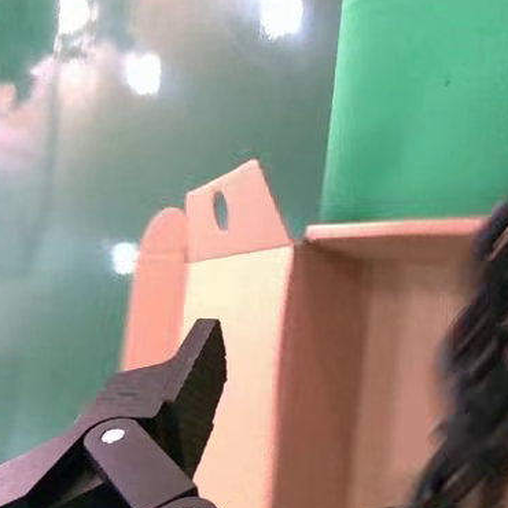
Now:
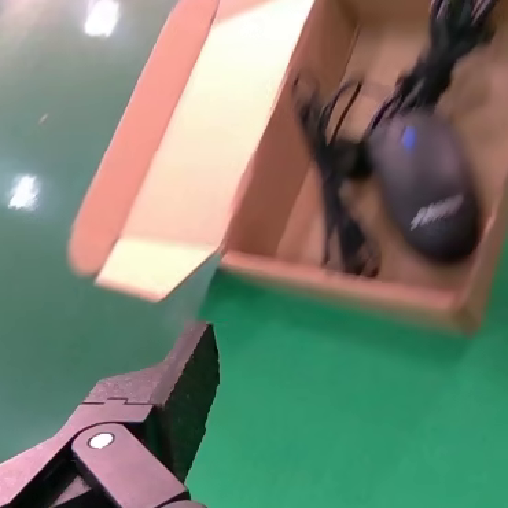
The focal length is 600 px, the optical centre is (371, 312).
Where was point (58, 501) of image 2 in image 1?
on the gripper
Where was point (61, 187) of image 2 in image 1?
hidden
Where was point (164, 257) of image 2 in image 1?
out of view
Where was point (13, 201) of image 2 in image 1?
hidden
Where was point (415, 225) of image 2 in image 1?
out of view
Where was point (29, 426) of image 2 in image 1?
out of view
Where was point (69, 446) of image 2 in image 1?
on the gripper
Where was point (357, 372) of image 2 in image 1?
out of view
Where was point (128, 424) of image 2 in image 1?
on the gripper
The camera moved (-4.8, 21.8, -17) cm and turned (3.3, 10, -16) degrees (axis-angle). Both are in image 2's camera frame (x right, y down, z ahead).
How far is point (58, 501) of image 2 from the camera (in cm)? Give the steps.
Same point in image 1: it moves with the camera, so can't triangulate
Depth by eye ≈ 9.8 cm
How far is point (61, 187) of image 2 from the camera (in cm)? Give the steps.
Same point in image 1: hidden, so can't triangulate
Depth by eye ≈ 60.6 cm
